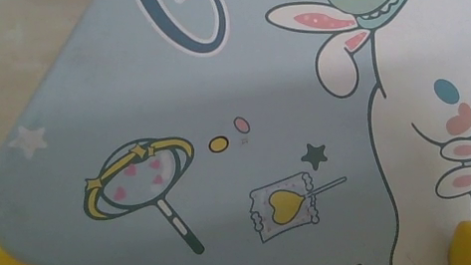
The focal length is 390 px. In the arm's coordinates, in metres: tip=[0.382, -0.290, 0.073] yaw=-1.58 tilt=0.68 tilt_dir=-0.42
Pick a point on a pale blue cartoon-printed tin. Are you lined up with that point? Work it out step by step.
Pale blue cartoon-printed tin: pixel (313, 74)
Spot straight below the gripper: (251, 243)
Error right in the picture ≈ 0.009 m
Error up in the picture ≈ 0.039 m
Picture right, in the arm's axes = (cos(yaw), sin(yaw)) = (cos(-1.58), sin(-1.58)) = (-0.009, -1.000)
Picture up, in the arm's axes = (-sin(yaw), cos(yaw)) = (1.000, -0.009)
Move = error right × picture right + error up × picture up = 0.009 × (-0.009, -1.000) + 0.039 × (1.000, -0.009) = (0.039, -0.009) m
New position = tip + move = (0.382, -0.290) + (0.039, -0.009) = (0.421, -0.299) m
Length of the move = √(0.039² + (-0.009)²) = 0.040 m
Lined up (within 0.02 m)? 0.040 ≥ 0.02, so no
